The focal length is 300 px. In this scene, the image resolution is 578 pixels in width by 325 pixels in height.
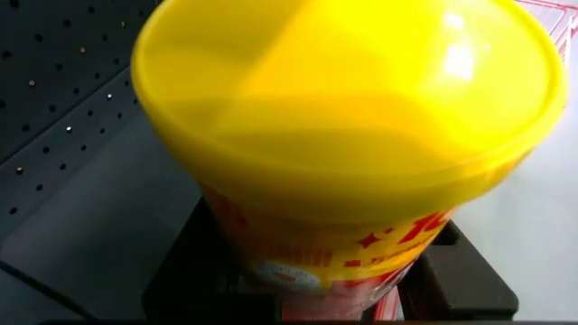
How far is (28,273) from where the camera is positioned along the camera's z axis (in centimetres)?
23.8

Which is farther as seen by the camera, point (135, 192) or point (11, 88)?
point (135, 192)

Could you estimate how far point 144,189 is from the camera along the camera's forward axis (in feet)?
0.912

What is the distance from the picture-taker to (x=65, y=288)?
23.2cm

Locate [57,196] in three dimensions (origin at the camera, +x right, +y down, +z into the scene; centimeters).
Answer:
(-21.4, 2.5, 26.9)

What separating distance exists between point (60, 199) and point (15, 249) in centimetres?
4.9

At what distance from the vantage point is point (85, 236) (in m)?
0.255

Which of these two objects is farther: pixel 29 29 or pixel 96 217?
pixel 96 217

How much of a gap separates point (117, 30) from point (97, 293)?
240 mm

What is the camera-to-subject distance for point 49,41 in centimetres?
23.5

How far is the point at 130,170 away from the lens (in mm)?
289

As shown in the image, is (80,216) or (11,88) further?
(80,216)

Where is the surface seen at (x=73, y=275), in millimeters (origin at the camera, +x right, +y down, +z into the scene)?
(-175, 86, 237)

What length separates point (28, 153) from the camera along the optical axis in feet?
0.796

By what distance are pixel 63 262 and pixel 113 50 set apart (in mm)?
199

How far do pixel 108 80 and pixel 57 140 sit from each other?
0.246ft

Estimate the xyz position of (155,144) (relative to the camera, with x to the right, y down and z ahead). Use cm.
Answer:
(-14.2, -2.5, 31.0)

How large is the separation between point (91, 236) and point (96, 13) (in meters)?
0.197

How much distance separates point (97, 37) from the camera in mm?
268

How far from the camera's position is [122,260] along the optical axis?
0.245m

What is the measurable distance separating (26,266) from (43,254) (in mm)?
14
